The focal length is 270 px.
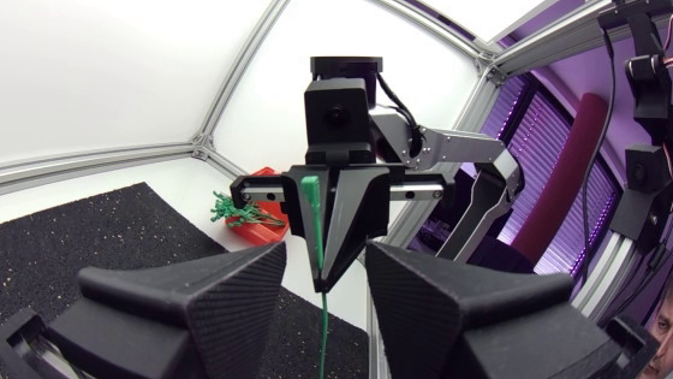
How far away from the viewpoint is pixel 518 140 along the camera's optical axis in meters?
2.37

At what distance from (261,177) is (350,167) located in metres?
0.07

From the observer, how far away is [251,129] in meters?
0.85

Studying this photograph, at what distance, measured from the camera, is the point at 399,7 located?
707 mm

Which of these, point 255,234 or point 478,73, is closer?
point 255,234

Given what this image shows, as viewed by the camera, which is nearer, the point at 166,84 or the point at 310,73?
the point at 166,84

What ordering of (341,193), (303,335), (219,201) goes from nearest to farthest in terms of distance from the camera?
(341,193) → (303,335) → (219,201)

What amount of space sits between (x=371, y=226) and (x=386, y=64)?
73.8 cm

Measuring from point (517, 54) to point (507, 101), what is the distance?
2150mm

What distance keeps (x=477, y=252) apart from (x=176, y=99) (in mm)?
1170

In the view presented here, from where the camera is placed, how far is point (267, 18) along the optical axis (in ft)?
2.45

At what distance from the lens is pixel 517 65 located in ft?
1.94

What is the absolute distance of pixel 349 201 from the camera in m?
0.15

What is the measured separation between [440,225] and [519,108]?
4.775 ft

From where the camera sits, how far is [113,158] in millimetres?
460

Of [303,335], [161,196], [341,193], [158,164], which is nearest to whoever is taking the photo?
[341,193]

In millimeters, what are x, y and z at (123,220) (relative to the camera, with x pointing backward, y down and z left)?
(-370, 61, 373)

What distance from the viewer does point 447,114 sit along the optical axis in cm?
79.2

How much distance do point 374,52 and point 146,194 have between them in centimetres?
74.6

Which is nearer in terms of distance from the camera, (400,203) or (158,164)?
(158,164)

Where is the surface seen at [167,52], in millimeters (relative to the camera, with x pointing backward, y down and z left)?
(-491, -318, 396)

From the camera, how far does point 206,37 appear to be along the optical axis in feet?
1.92

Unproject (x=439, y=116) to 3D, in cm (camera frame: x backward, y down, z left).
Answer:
(-79.5, -22.7, -32.6)
